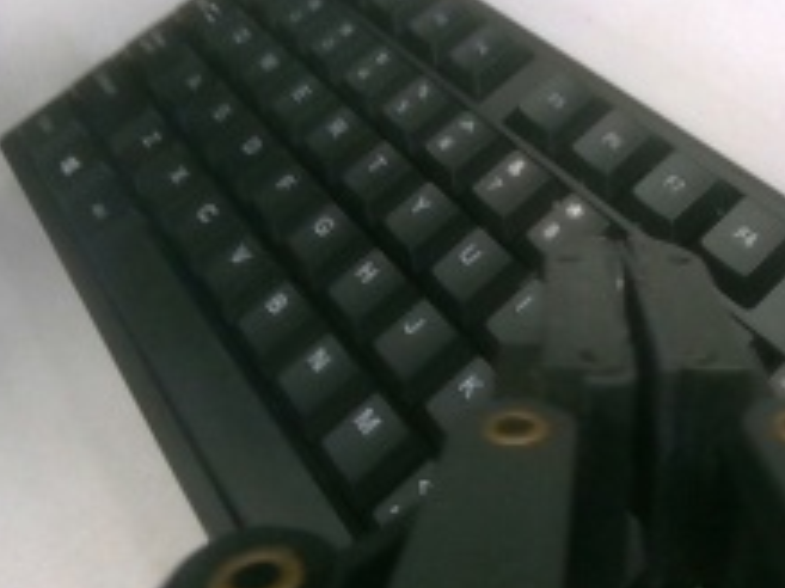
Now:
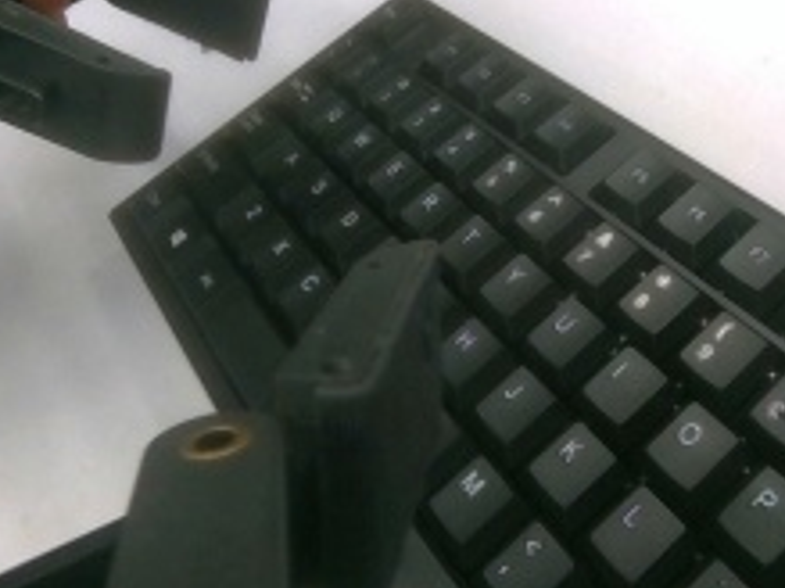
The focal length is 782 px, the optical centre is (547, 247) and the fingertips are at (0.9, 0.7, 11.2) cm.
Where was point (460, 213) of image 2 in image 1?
[368, 140]
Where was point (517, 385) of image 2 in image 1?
[418, 319]
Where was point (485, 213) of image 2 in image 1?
[394, 140]
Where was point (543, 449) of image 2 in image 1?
[441, 386]
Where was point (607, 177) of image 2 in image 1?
[522, 101]
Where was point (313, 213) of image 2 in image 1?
[214, 139]
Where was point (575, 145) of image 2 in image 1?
[490, 69]
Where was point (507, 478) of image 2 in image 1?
[404, 418]
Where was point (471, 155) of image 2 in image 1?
[382, 80]
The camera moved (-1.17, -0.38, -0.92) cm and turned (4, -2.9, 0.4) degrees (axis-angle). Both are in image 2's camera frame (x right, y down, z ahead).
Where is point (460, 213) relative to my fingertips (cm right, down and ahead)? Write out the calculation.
In image 1: (368, 140)
Lens distortion: small
With the camera's turn undone = (368, 140) rotated by (-4, 2.9, -0.4) degrees = (410, 197)
Disparity in x = 410 - 460 = -50 px
Pixels from centre = 410 - 547 = -137 px
Depth = (focal length * move right - pixels from centre * move ahead) / disparity = (782 * (-1.17) - (-137) * (-0.92)) / (-50) = (-914.94 - 126.04) / (-50) = -1040.98 / (-50) = 20.8 cm
Right of the camera = (x - centre x) * depth / focal length = (460 - 547) * 20.8 / 782 = -2.3 cm
Down from the camera = (y - centre y) * depth / focal length = (213 - 247) * 20.8 / 782 = -0.9 cm
From the fingertips = (right, down, depth) - fingertips = (-2.3, -0.9, 20.8) - (0.9, 0.7, 11.2) = (-3.2, -1.6, 9.6) cm
If I closed now, would that point be between the fingertips? no
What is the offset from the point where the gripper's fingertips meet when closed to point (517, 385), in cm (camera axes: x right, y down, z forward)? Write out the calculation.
In image 1: (418, 319)
Lens distortion: small
With the camera's turn undone = (418, 319) rotated by (-4, 2.9, -0.4) degrees = (458, 375)
Disparity in x = 458 - 517 = -59 px
Pixels from centre = 458 - 547 = -89 px
Depth = (focal length * move right - pixels from centre * move ahead) / disparity = (782 * (-1.17) - (-89) * (-0.92)) / (-59) = (-914.94 - 81.88) / (-59) = -996.82 / (-59) = 16.9 cm
Right of the camera = (x - centre x) * depth / focal length = (517 - 547) * 16.9 / 782 = -0.6 cm
Down from the camera = (y - centre y) * depth / focal length = (385 - 247) * 16.9 / 782 = 3.0 cm
From the fingertips = (right, down, depth) - fingertips = (-0.6, 3.0, 16.9) - (0.9, 0.7, 11.2) = (-1.5, 2.3, 5.7) cm
If I closed now, would that point be between the fingertips? no
